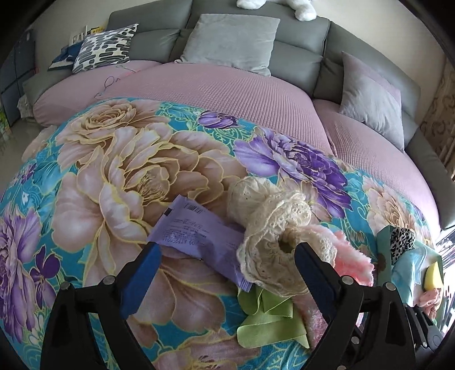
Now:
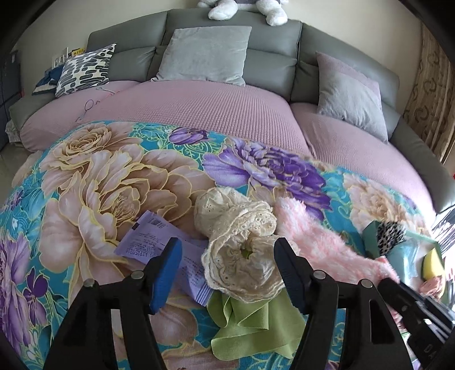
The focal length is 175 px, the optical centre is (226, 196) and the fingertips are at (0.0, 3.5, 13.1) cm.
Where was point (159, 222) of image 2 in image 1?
[195, 207]
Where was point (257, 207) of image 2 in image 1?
[292, 197]
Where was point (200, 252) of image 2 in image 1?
[237, 245]
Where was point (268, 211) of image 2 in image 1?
[303, 200]
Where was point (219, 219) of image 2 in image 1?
[256, 211]
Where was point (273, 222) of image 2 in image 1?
[309, 212]
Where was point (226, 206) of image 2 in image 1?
[262, 195]
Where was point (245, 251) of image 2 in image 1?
[283, 244]
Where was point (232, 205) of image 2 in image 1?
[268, 195]
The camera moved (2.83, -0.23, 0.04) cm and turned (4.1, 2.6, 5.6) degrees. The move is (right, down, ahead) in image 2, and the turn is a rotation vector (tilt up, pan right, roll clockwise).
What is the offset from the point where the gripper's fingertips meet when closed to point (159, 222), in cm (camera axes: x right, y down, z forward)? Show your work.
Same point in image 1: (195, 207)
Lens distortion: too large to triangulate
Depth by eye: about 16.2 cm
Right of the camera: about -6.7 cm
Down from the camera: about 2.6 cm
From the fingertips = (right, down, depth) - fingertips = (-6.7, 2.6, 16.2) - (0.0, 3.5, 13.1) = (-6.7, -0.9, 3.1) cm
Is that point where the fingertips would close? no
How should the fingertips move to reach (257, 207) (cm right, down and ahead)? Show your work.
Same point in image 1: (292, 197)
Lens distortion: too large to triangulate
Depth by eye: about 13.9 cm
Right of the camera = (x - centre x) * depth / focal length = (257 - 226) * 13.9 / 175 = 2.5 cm
Down from the camera = (y - centre y) * depth / focal length = (207 - 196) * 13.9 / 175 = 0.9 cm
From the fingertips = (right, down, depth) - fingertips = (2.5, 0.9, 13.9) - (0.0, 3.5, 13.1) = (2.5, -2.6, 0.8) cm
Is that point where the fingertips would close? no
